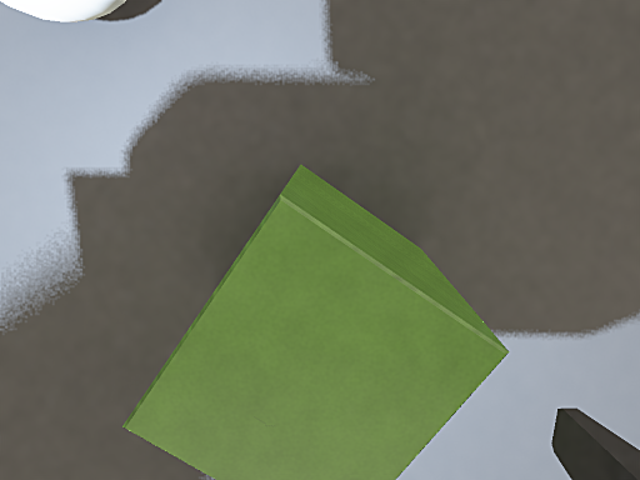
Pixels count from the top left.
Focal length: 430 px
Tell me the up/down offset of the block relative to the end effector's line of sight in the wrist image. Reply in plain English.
Viewed through the wrist-mounted camera, the block is displaced vertically from the gripper's boresight by 0.019 m up.
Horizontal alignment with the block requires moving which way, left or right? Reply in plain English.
The block lies to the gripper's right.
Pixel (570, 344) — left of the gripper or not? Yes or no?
No.
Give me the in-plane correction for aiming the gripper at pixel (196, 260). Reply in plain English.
To point right at pixel (196, 260), I need to shift 0.022 m left and 0.014 m up.
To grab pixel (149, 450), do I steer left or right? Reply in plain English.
Relative to the gripper, pixel (149, 450) is on the left.
